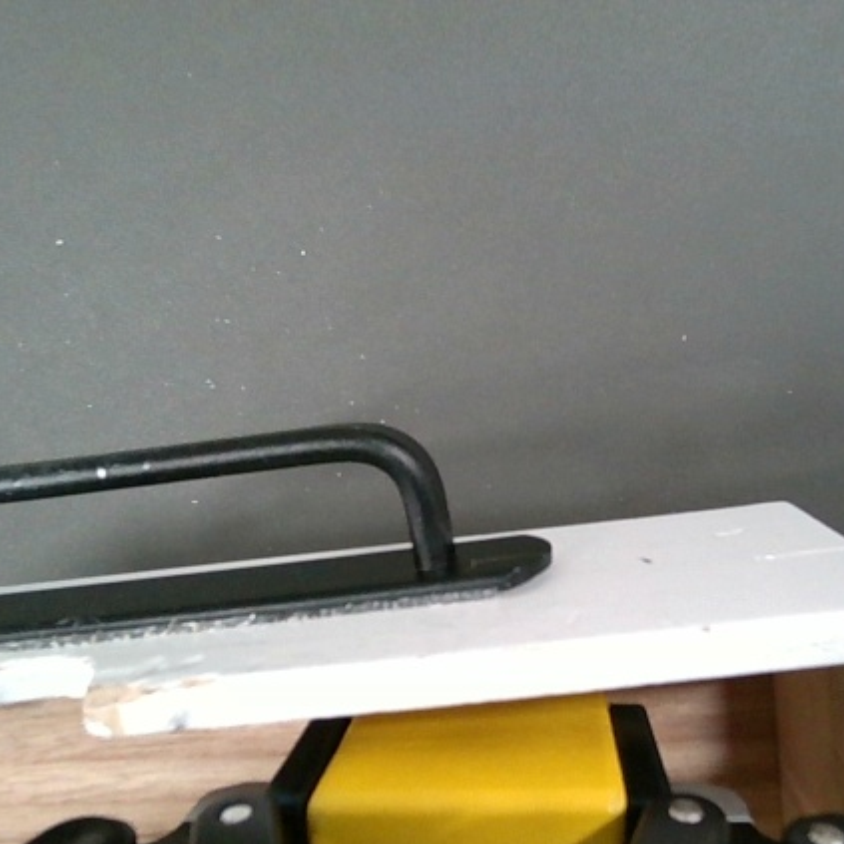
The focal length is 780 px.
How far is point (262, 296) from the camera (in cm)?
29.1
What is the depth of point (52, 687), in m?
0.142
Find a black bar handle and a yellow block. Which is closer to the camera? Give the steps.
Black bar handle: at (366, 443), depth ≈ 14.9 cm
Yellow block: at (463, 823), depth ≈ 11.2 cm
Compare the depths: 11.2 < 14.9
Closer to the camera: yellow block
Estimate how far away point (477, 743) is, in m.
0.126
